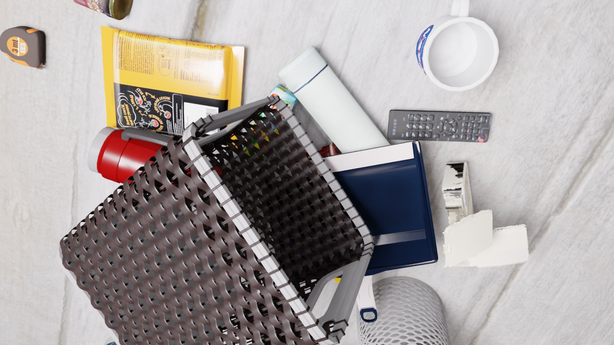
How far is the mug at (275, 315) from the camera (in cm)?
79.9
